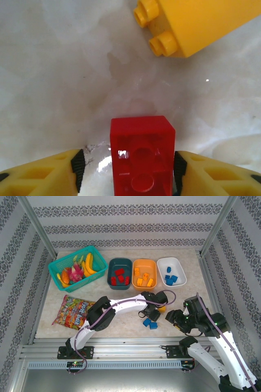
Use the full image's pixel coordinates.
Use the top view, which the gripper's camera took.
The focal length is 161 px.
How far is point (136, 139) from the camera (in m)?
0.08
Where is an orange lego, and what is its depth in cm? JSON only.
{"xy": [204, 24], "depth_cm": 5.8}
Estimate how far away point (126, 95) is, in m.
0.10
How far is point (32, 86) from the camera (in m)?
0.09
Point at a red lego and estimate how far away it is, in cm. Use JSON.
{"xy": [140, 134], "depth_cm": 7.7}
